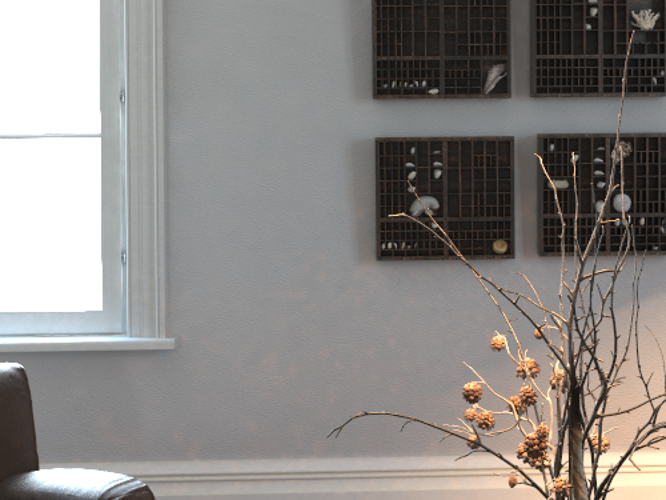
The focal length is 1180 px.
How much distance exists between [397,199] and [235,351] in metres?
0.75

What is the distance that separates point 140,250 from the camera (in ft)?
13.3

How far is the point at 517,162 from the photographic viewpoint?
3.99m

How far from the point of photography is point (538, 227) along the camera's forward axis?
13.0ft

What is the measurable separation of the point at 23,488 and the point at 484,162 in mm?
1732

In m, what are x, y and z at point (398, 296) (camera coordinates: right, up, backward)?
(0.23, -0.16, -4.05)

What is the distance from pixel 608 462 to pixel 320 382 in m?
1.02

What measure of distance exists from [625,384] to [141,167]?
180 cm

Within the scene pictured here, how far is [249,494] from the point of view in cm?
408

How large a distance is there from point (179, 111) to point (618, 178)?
4.96ft

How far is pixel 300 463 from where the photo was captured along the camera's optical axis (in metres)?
4.09

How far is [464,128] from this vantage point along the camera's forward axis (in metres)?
3.99

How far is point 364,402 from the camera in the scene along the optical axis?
13.4 feet

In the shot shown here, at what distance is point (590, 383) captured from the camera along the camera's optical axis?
13.2 feet

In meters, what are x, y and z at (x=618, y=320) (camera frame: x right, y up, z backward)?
(0.98, -0.24, -4.01)

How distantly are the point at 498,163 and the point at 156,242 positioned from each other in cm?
118

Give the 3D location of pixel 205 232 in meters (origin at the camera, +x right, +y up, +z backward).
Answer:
(-0.43, 0.06, -4.07)

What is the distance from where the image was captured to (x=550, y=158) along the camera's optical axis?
3.96 meters
